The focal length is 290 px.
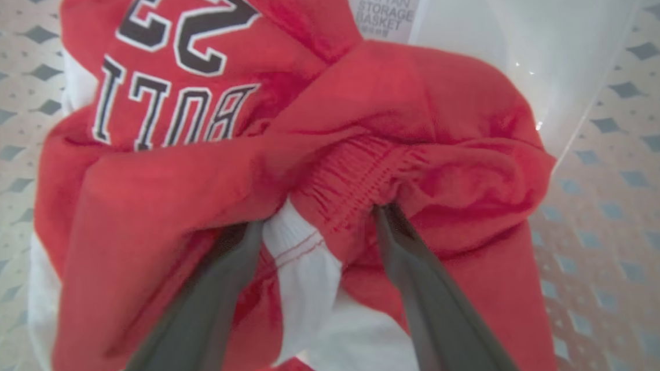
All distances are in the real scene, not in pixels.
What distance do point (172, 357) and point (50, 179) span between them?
75 mm

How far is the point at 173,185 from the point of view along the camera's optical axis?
7.1cm

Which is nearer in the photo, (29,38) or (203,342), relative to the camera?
(203,342)

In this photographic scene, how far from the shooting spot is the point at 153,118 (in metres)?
0.083

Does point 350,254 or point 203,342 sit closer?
point 203,342

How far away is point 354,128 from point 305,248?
0.041 m

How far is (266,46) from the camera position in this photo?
82mm

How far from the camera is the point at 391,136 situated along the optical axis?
8.9cm

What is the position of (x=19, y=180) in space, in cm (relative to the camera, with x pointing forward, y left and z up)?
(8.8, 10.3, 0.2)

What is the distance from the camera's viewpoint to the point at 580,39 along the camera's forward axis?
0.091 m

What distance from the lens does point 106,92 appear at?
0.259 feet

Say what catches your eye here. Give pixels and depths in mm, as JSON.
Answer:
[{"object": "clothing", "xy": [410, 125], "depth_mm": 87}]

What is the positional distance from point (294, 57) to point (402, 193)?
0.178ft

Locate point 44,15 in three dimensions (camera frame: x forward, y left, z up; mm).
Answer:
(82, 91, 54)

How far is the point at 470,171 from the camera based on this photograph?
9.0 cm

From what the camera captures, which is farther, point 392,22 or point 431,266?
point 392,22

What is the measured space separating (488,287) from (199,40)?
11.9cm

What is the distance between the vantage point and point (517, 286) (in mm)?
93
